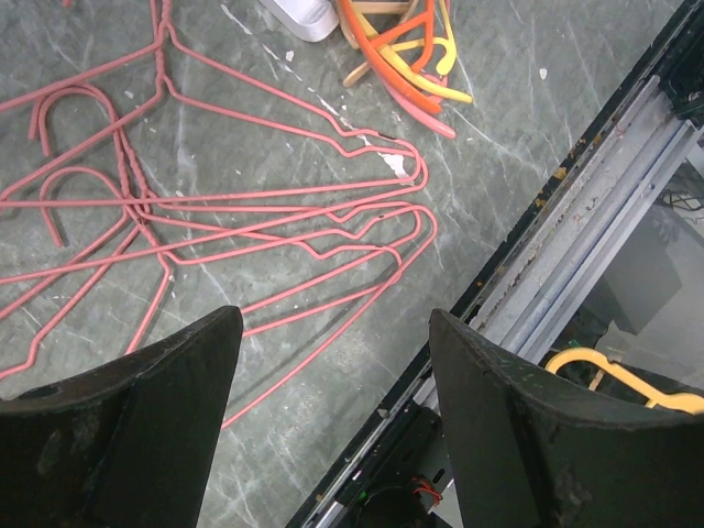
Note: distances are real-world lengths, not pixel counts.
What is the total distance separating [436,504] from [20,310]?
1.281 feet

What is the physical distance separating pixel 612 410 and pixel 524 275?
1.234 feet

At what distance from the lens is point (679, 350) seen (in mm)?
480

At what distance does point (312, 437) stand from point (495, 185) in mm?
287

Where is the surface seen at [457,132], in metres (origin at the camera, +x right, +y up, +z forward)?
(0.098, 0.123, 0.395)

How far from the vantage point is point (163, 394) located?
0.099 meters

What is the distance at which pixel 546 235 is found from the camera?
427mm

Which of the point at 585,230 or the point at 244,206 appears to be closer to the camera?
the point at 244,206

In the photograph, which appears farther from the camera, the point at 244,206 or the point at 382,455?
the point at 382,455

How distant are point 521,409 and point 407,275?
0.313 meters

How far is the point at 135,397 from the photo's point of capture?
8.7 cm

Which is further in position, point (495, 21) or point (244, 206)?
point (495, 21)

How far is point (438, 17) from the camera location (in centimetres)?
37.2

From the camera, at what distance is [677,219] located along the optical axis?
18.47 inches

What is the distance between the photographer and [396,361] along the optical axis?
0.396m

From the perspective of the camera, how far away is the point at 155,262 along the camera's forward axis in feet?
1.113

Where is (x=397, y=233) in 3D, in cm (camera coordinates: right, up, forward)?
(4.2, 3.0, 38.8)
